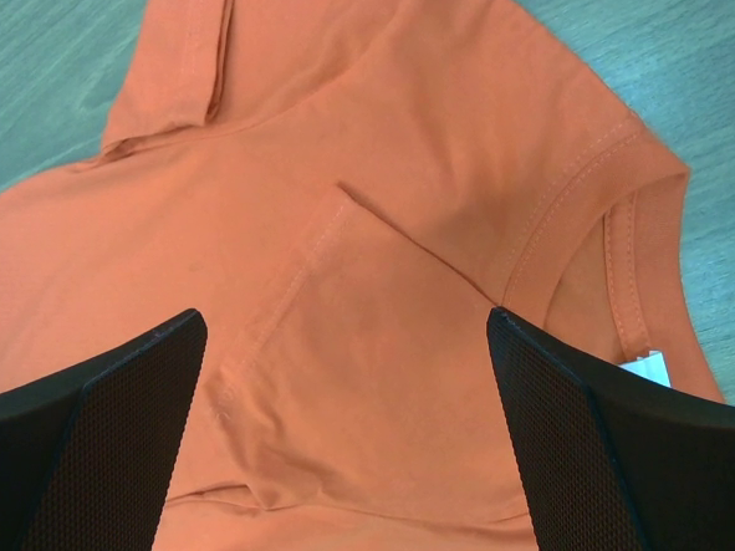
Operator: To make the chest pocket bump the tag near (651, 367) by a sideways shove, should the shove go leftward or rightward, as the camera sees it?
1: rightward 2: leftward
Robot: 1
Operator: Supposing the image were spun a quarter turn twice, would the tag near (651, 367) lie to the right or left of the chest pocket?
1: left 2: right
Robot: 1
